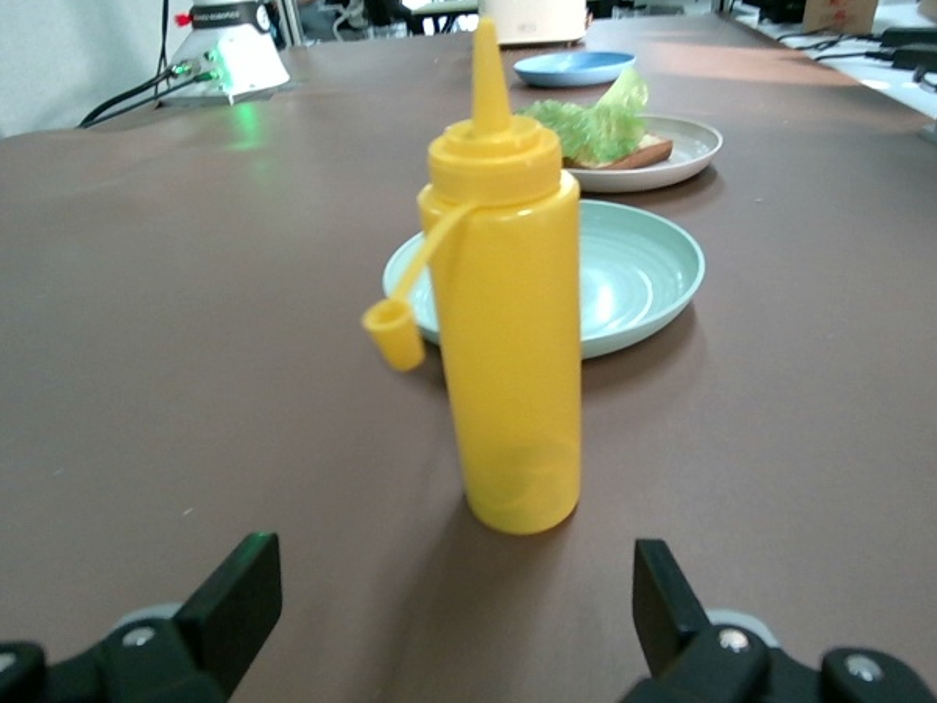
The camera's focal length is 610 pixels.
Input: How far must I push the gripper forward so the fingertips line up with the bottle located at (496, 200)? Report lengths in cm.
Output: 0.8 centimeters.
